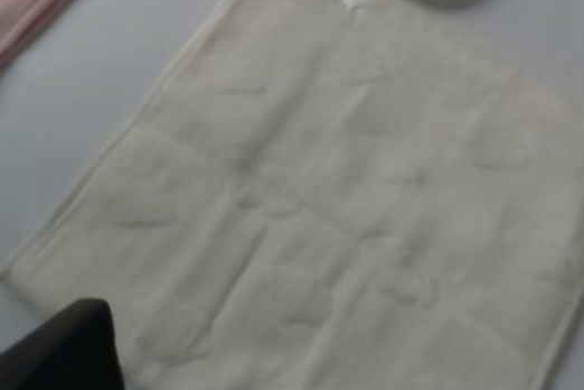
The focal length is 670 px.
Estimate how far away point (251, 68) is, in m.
0.38
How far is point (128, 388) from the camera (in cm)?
32.7
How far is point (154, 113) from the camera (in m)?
0.37
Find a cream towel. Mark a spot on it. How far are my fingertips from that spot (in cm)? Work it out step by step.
Where the fingertips would meet: at (383, 319), depth ≈ 12.0 cm
Cream towel: at (347, 213), depth ≈ 35.2 cm
Forward = object depth - fingertip depth = 35.2 - 12.0 = 23.2 cm
Right of the fingertips ≈ -1.0 cm
Down from the fingertips ≈ 0.5 cm
Distance = √(forward² + right² + down²) = √(23.2² + (-1.0)² + 0.5²) = 23.2 cm
